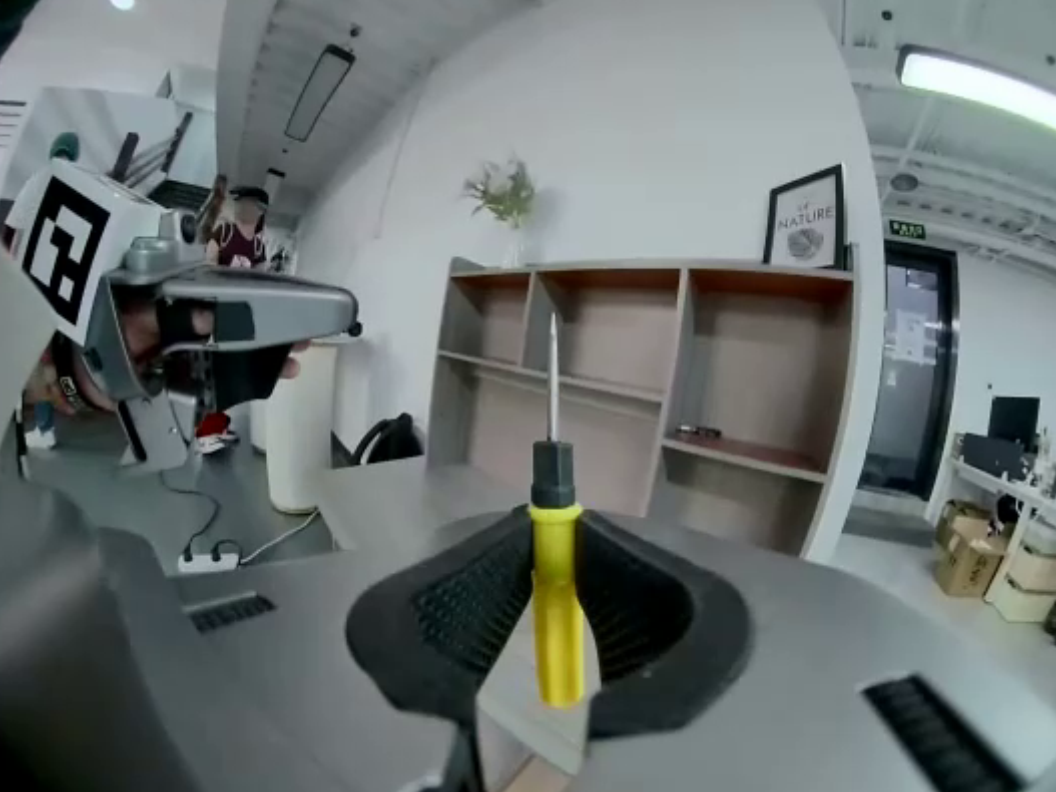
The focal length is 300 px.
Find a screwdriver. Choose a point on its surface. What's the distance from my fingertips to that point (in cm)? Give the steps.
Where the fingertips would meet: pixel (533, 500), depth ≈ 10.7 cm
Screwdriver: pixel (554, 508), depth ≈ 10.6 cm
Forward = object depth − fingertip depth = 10.6 − 10.7 = -0.1 cm
Right of the fingertips ≈ 0.8 cm
Down from the fingertips ≈ 0.3 cm
Distance = √(forward² + right² + down²) = √((-0.1)² + 0.8² + 0.3²) = 0.9 cm
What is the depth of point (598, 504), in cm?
67.7
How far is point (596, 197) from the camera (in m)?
0.730
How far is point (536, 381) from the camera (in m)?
0.795
